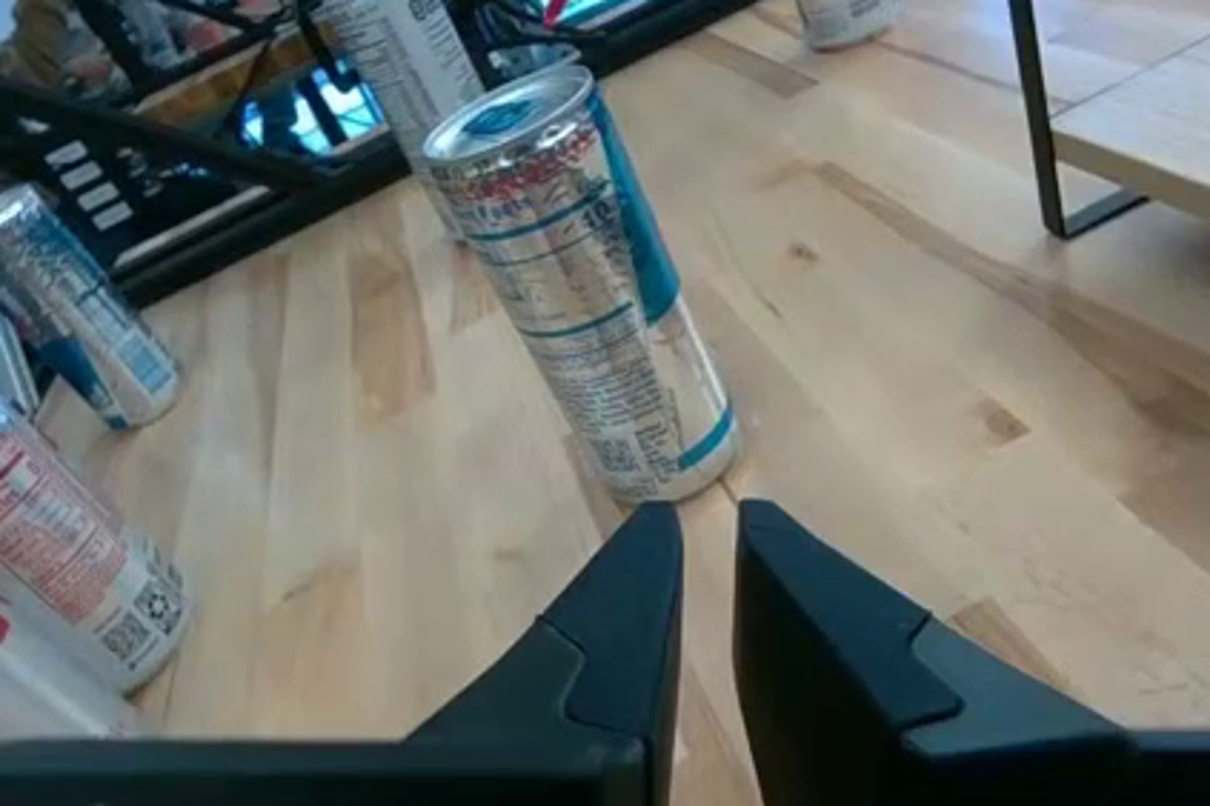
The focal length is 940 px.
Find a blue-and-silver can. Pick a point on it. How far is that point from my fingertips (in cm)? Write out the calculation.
Where the fingertips would meet: at (721, 554), depth ≈ 10.9 cm
Blue-and-silver can: at (10, 241), depth ≈ 47.4 cm
Forward = object depth − fingertip depth = 47.4 − 10.9 = 36.5 cm
Right of the fingertips ≈ -32.9 cm
Down from the fingertips ≈ -9.7 cm
Distance = √(forward² + right² + down²) = √(36.5² + (-32.9)² + (-9.7)²) = 50.1 cm
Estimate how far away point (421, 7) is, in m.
0.469
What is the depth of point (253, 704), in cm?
29.5
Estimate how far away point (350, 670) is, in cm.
28.7
